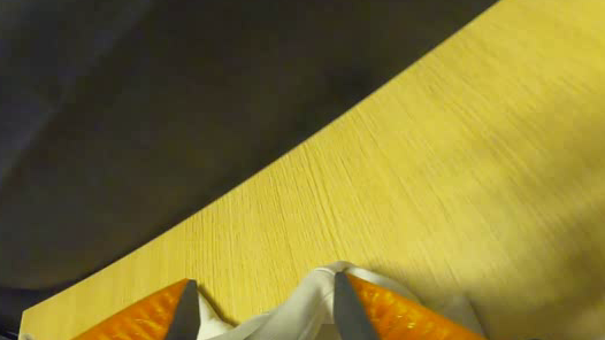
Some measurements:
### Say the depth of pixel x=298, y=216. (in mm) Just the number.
291

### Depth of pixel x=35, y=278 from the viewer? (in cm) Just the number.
45.2

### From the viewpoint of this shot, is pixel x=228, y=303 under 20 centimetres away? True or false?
False.

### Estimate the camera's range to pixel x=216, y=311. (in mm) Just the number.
277

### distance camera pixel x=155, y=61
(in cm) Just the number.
25.0

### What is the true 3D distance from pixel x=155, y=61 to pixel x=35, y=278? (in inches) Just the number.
18.7

